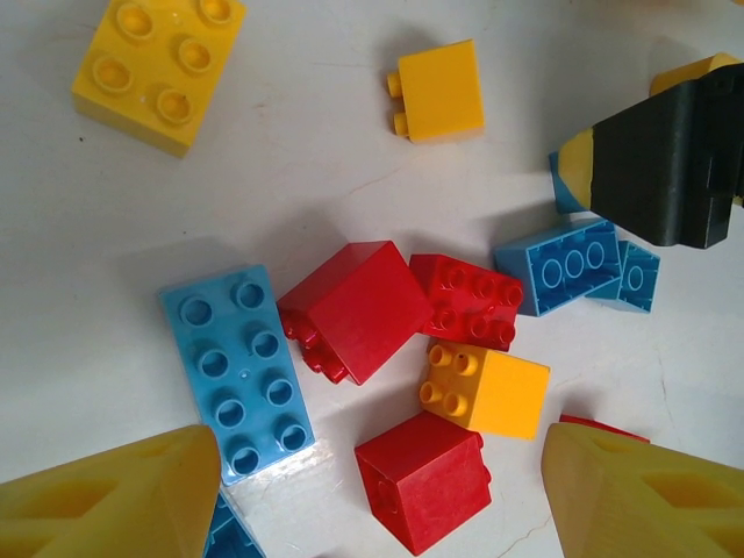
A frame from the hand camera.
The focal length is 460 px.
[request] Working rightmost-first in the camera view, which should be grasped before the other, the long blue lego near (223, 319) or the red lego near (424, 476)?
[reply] The red lego.
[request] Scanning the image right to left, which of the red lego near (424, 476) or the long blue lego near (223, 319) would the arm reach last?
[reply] The long blue lego.
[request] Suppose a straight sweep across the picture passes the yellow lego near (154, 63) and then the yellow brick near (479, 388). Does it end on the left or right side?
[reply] Right.
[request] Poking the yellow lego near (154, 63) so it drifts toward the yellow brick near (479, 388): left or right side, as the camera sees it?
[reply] Left.
